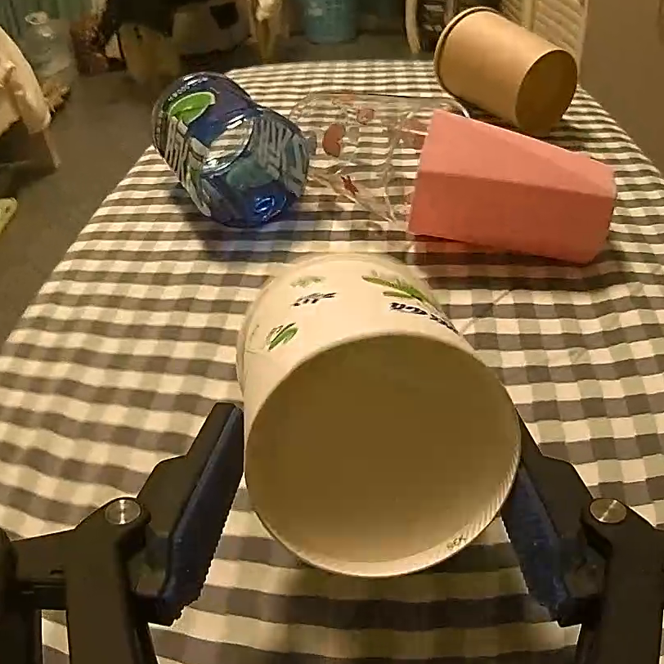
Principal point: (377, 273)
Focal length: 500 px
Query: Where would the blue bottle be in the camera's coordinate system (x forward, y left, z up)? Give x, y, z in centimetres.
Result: 24.2, 6.5, 6.5
